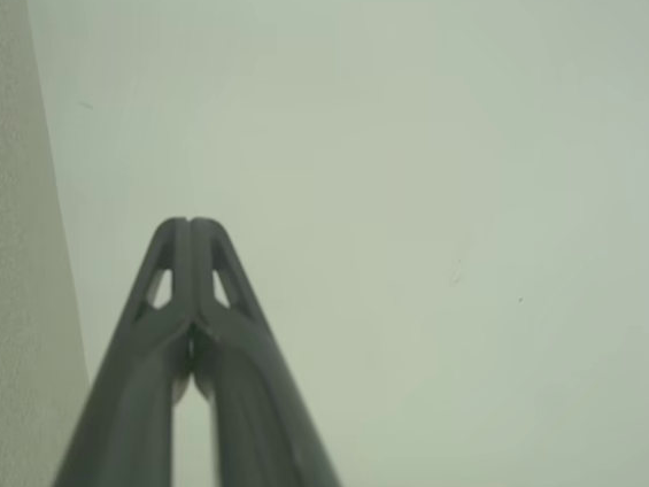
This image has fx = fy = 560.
Between the point at (247, 106) and the point at (502, 478), the one that lies farther from the camera is the point at (502, 478).
As the crow flies, the point at (502, 478) to the point at (379, 407) is 24 centimetres.
The point at (5, 210) sits 30 centimetres from the camera.
The vector from the point at (90, 165) to the point at (452, 263) has a length of 44 centimetres.
Of the point at (379, 407) and the point at (90, 165), nearest the camera position is the point at (90, 165).
The distance from the camera to the point at (452, 263) is 71 centimetres.
The point at (462, 323) is at a depth of 76 centimetres.
As the crow flies, the point at (5, 210) to the point at (247, 106) is 33 centimetres.
